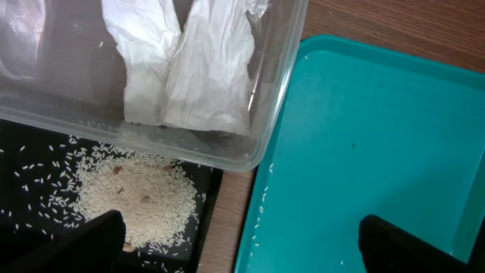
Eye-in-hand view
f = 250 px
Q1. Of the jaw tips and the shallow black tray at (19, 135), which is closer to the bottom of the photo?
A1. The jaw tips

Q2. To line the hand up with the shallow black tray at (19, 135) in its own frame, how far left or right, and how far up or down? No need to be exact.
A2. 0.25 m left, 0.05 m down

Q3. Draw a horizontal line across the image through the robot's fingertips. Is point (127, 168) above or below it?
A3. Above

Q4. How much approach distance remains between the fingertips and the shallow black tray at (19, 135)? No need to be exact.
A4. About 0.18 m

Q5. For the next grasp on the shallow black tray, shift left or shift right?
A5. Left

